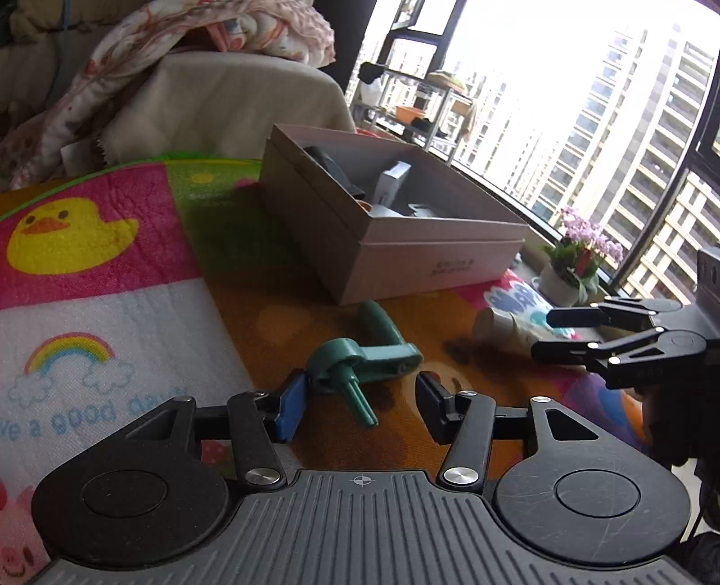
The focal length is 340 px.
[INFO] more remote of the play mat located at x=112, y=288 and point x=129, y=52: point x=129, y=52
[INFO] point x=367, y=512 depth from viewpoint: 5.1 cm
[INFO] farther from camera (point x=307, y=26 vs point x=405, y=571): point x=307, y=26
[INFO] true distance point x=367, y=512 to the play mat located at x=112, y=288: 20.3 cm
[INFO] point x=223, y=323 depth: 18.5 cm
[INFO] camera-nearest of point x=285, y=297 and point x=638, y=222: point x=285, y=297
